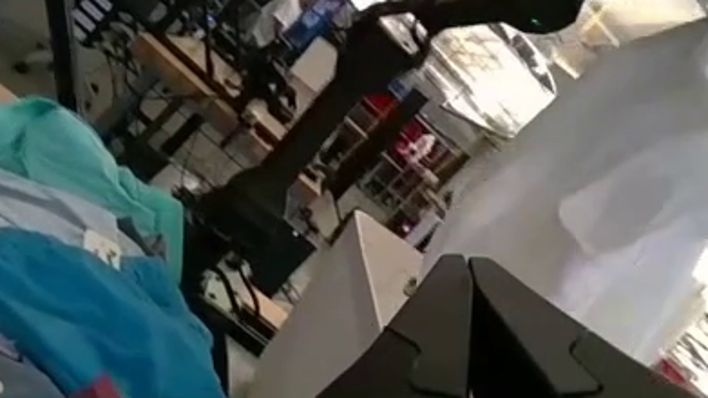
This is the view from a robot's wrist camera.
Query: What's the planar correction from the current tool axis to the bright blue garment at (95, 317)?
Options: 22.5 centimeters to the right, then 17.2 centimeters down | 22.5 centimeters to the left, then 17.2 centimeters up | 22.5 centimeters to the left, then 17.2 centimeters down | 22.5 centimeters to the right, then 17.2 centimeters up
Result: 22.5 centimeters to the left, then 17.2 centimeters down
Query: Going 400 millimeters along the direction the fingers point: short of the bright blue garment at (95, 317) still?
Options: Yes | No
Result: No
